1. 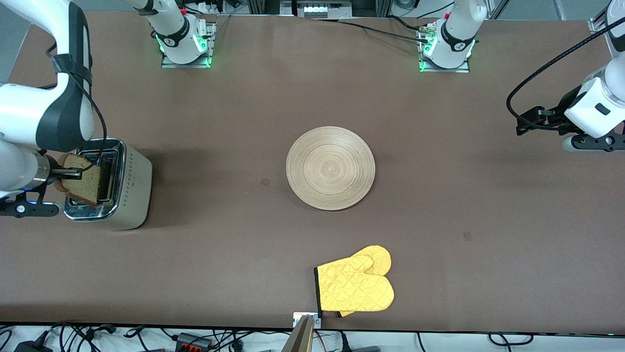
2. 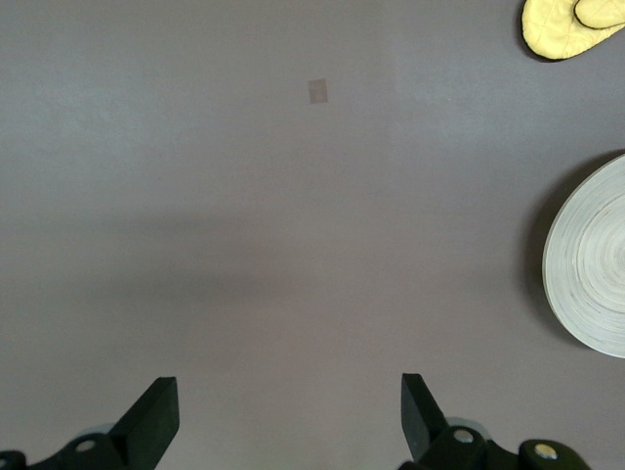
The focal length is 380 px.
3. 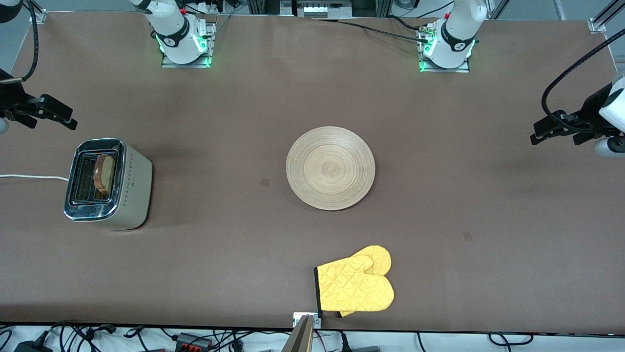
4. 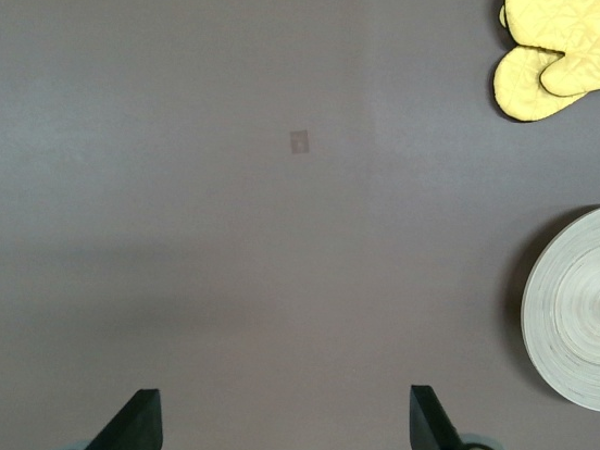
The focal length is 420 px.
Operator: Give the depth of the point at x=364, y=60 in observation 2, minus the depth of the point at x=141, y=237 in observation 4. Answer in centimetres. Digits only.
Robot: -8.9
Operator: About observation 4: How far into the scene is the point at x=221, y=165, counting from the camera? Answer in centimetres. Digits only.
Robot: 57.3
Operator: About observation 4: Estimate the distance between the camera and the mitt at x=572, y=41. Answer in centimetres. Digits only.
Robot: 54.2
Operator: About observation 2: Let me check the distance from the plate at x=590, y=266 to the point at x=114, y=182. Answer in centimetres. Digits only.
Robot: 68.1
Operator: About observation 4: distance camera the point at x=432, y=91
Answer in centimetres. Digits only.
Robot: 56.3
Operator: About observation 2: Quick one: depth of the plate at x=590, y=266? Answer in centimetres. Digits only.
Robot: 52.3
